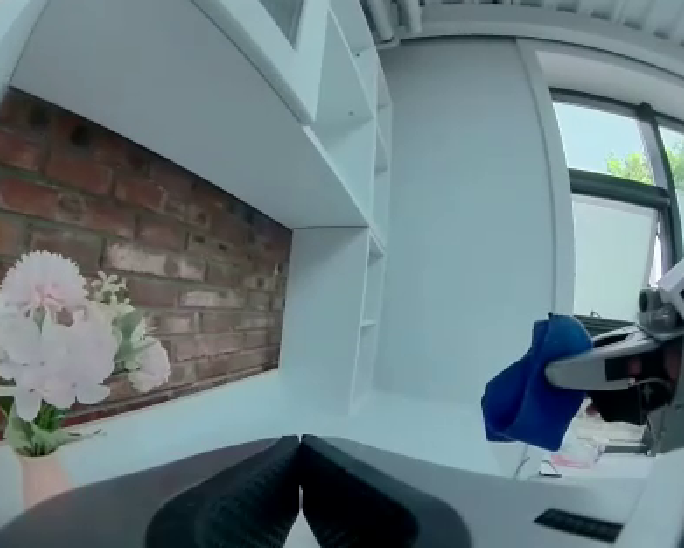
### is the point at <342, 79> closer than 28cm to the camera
no

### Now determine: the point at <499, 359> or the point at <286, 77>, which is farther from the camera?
The farther one is the point at <499, 359>.

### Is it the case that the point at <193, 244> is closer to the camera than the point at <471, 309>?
yes

